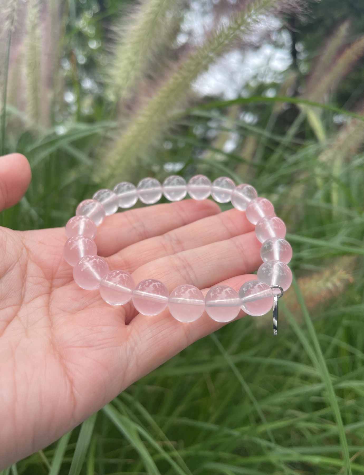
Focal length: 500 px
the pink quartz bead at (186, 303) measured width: 1.0 centimetres.
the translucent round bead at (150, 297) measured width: 1.0 centimetres.
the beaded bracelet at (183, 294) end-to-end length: 6.8 centimetres.
